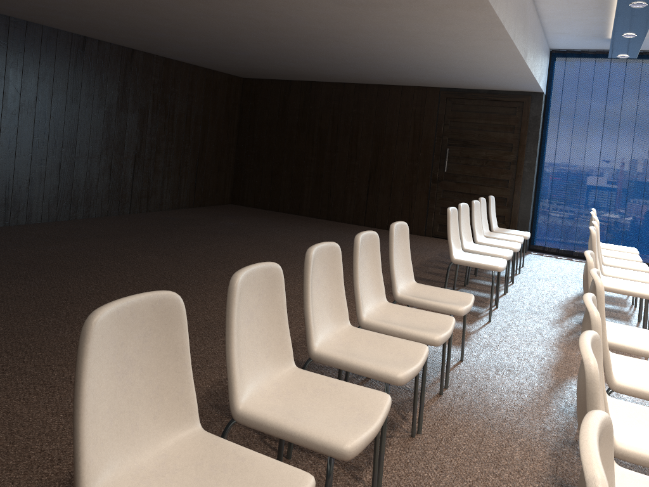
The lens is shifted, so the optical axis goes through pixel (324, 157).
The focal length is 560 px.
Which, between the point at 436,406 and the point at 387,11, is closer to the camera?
the point at 436,406

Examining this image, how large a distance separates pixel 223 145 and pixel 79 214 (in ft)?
10.8

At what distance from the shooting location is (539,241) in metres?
8.61

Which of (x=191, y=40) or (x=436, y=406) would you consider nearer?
(x=436, y=406)

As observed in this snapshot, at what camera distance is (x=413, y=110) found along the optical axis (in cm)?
925

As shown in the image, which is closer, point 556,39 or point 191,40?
point 191,40

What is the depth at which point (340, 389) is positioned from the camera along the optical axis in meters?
2.06

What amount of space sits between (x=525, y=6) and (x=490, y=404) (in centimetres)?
394

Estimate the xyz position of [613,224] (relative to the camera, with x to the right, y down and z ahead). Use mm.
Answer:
(4241, 986, 8161)

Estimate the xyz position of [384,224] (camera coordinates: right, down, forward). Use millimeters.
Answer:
(1018, 1140, 9439)

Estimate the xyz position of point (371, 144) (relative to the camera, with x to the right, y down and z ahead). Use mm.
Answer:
(813, -220, 9565)

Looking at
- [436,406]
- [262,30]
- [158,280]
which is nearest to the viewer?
[436,406]

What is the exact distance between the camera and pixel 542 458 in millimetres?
2609

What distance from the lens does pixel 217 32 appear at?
6082mm

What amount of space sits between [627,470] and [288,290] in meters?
3.60

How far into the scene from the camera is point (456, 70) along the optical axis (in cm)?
714

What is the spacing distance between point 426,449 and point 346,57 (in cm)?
509

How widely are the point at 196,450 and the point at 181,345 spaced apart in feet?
0.95

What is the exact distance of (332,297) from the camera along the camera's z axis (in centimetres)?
273

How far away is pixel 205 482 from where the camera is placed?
1467mm

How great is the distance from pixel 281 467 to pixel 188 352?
0.42 meters

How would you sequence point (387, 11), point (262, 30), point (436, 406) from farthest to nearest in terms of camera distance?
point (262, 30) > point (387, 11) > point (436, 406)

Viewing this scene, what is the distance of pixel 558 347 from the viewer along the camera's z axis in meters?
4.24
